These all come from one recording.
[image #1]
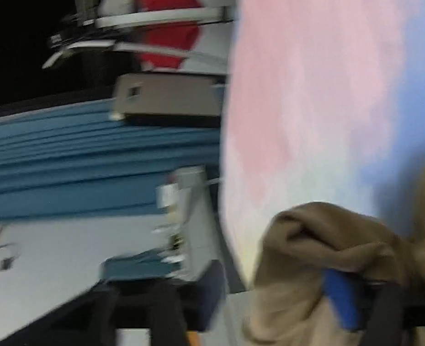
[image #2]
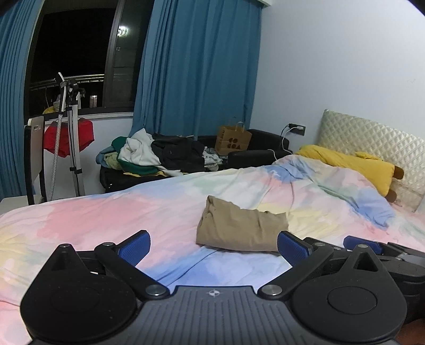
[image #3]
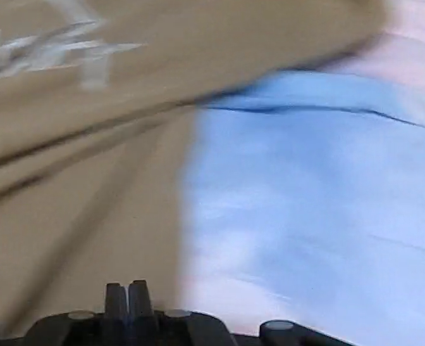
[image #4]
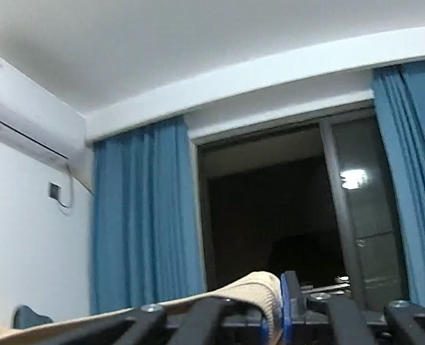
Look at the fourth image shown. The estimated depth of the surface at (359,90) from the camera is 205 centimeters.
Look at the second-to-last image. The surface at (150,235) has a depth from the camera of 26 centimeters.
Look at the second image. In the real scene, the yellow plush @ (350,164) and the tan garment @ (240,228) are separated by 103 centimeters, point to point.
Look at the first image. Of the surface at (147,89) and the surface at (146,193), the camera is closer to the surface at (147,89).
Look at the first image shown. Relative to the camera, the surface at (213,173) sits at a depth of 221 centimeters.
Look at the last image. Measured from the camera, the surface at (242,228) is 239 centimeters away.
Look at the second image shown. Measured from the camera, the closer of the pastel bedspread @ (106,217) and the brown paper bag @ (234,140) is the pastel bedspread.
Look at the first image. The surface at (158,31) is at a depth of 121 centimeters.
